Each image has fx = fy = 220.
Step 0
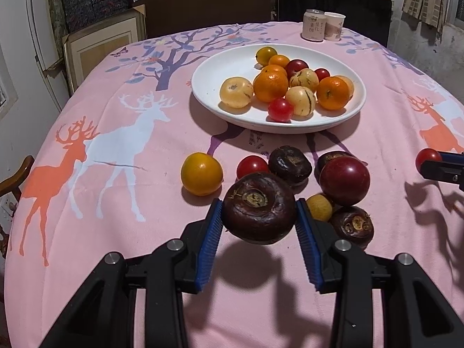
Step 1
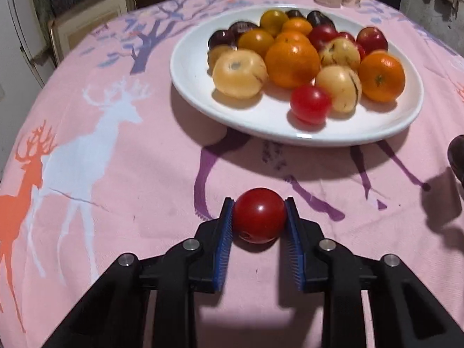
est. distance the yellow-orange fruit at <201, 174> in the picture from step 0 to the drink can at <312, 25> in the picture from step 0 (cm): 53.7
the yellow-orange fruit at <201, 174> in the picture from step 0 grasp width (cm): 3.8
